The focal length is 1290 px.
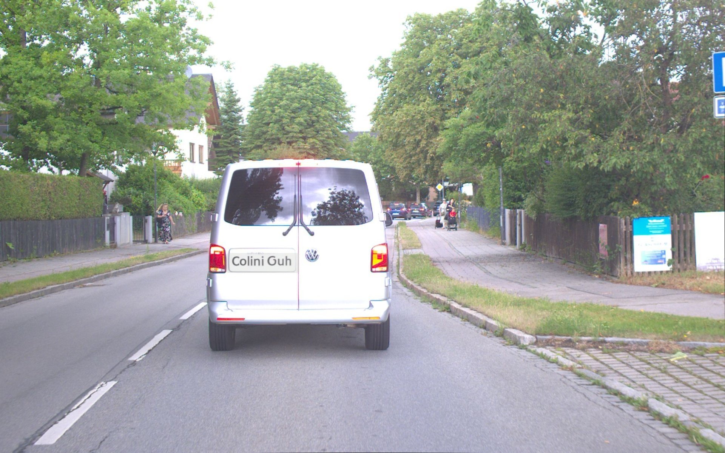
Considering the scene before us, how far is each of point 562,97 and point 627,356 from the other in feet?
35.2

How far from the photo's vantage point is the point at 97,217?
134ft

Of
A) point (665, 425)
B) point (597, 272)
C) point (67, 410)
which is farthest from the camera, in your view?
point (597, 272)

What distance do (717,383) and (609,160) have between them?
10.2 metres

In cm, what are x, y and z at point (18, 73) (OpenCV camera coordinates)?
(-1033, -447, 3914)

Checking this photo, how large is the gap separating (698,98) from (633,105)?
83.2 inches

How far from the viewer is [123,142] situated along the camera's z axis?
41297 millimetres

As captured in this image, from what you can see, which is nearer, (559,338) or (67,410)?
(67,410)

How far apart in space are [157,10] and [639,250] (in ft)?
76.1

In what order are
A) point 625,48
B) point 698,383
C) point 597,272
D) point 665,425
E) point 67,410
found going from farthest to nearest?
point 597,272 → point 625,48 → point 698,383 → point 67,410 → point 665,425

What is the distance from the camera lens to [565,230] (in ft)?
95.6

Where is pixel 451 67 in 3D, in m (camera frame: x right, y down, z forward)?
(5.05, -8.48, 71.38)

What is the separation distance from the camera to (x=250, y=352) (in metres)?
13.5

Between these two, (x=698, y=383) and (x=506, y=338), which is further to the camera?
(x=506, y=338)

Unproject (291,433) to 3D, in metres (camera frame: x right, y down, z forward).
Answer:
(-0.46, 1.42, 8.74)

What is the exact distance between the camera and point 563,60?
78.7 feet

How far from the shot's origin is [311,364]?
1249 centimetres

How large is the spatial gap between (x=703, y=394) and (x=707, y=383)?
520 millimetres

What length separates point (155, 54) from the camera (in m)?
39.4

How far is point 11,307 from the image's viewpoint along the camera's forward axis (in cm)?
2093

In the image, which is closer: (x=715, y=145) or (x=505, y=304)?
(x=505, y=304)

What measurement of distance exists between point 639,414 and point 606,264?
14.0 m

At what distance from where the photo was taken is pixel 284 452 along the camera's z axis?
8077mm
